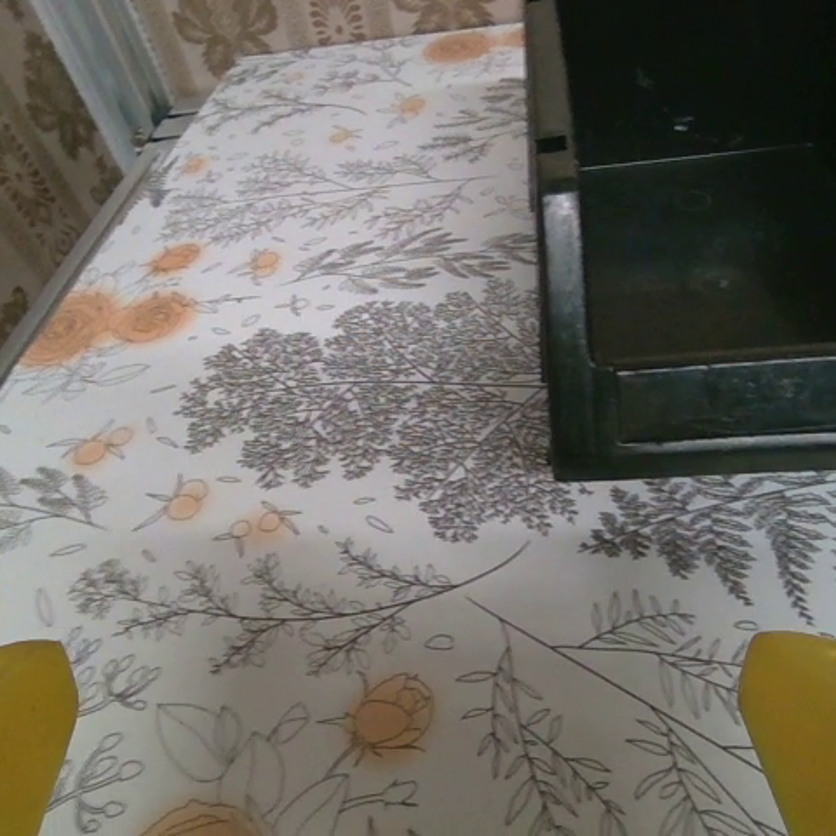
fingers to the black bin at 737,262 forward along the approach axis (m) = 0.161
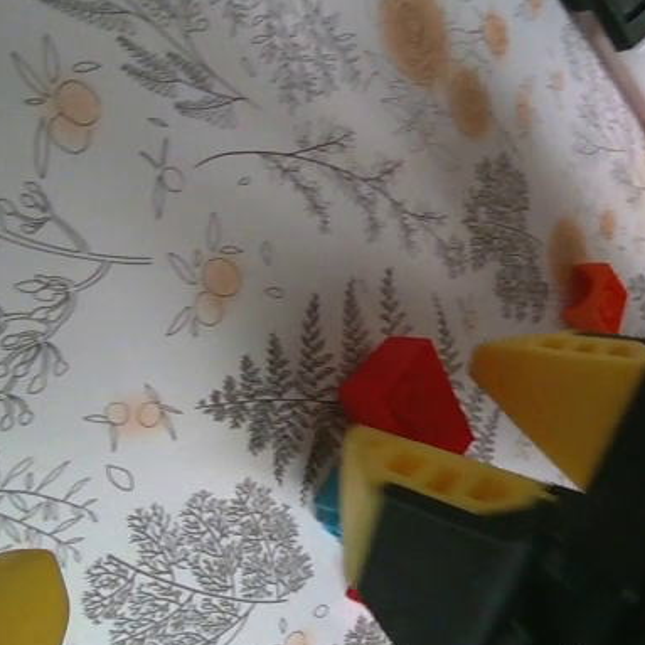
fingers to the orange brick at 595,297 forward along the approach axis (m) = 0.238
